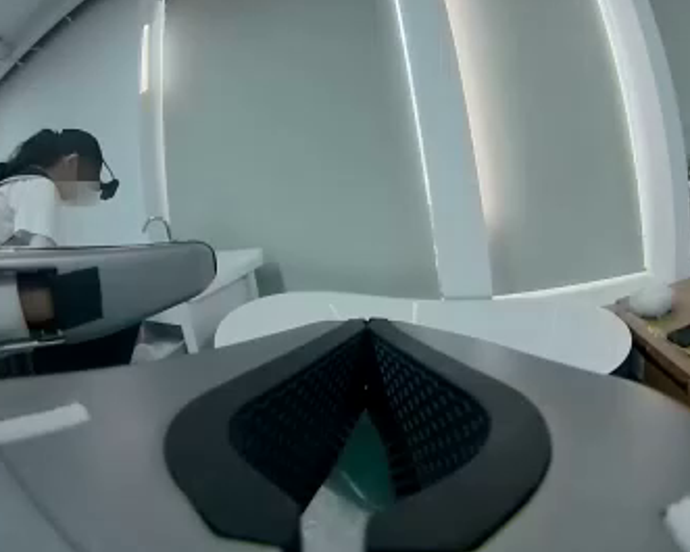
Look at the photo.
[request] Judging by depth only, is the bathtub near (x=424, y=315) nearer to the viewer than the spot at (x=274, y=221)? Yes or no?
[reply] Yes.
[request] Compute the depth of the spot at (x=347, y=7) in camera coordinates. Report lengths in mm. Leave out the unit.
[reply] 1104
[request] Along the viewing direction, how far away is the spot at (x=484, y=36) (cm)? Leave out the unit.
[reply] 99.2
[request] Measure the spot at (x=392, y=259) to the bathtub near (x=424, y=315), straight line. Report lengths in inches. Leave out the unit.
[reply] 12.4
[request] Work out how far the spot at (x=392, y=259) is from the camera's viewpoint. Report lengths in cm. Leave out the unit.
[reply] 144.6
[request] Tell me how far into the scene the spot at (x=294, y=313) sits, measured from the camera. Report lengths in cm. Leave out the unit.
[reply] 120.4
